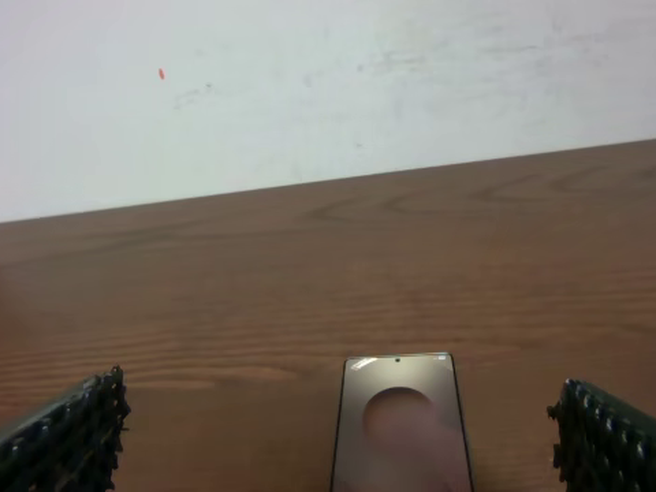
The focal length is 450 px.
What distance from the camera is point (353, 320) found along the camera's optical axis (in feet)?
1.194

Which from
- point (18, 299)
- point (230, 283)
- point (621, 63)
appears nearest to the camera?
point (230, 283)

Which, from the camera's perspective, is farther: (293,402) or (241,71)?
(241,71)

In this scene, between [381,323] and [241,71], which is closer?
[381,323]

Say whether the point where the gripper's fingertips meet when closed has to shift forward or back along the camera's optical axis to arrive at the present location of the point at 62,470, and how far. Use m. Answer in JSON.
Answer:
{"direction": "back", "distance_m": 0.017}

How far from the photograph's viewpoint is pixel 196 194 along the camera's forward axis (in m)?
0.628

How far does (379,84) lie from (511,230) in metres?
0.247

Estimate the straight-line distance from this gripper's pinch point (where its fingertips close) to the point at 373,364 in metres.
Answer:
0.230

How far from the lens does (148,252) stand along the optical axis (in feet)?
1.681

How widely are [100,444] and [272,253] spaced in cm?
38.3

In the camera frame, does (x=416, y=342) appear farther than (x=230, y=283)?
No

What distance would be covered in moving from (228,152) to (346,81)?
0.180 metres

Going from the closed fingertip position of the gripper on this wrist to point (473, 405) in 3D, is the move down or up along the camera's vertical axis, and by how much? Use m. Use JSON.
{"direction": "down", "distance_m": 0.068}

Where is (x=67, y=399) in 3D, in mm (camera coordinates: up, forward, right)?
(-28, 84, -48)

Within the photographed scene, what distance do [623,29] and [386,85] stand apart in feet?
0.964

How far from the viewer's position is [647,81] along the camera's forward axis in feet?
1.797

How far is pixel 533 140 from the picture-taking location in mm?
586

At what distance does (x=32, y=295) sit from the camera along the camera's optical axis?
468mm

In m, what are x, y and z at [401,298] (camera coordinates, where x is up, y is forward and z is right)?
(-0.045, 0.379, 0.063)

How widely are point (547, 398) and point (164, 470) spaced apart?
0.242m

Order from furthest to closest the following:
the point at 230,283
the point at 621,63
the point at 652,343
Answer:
the point at 621,63 > the point at 230,283 > the point at 652,343

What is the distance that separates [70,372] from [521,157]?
570 millimetres

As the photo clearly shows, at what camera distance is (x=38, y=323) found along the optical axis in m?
0.425

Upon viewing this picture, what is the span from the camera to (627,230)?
1.361 feet

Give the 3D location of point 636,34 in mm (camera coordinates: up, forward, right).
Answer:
(258, 518, 376)

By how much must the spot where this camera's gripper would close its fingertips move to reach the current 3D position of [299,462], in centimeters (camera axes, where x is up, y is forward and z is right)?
(-9.5, 17.0, -2.0)

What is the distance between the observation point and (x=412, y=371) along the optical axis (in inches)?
12.09
